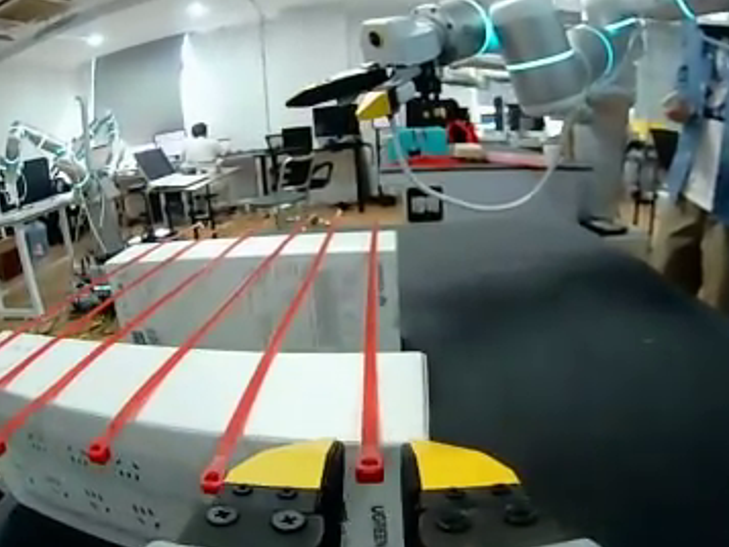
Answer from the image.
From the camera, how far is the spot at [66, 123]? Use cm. 484.5 centimetres.
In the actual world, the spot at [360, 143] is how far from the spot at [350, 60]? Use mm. About 1191 millimetres apart.
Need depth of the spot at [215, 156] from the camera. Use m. That's 4.388 metres.
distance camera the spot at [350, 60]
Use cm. I'd say 473.7 centimetres.
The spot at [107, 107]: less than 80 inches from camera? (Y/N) N
